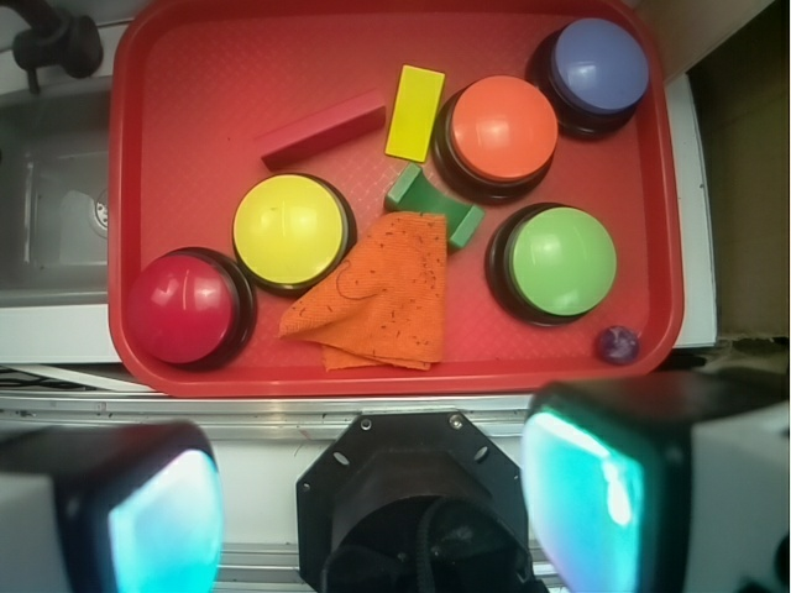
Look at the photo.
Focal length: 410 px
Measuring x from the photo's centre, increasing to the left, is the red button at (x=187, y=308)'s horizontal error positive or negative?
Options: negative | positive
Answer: positive
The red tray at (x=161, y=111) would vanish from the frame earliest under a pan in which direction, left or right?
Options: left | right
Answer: right
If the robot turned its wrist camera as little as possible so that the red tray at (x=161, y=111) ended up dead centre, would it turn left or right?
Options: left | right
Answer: left
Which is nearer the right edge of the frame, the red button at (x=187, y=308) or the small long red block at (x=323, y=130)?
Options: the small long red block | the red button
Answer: the small long red block
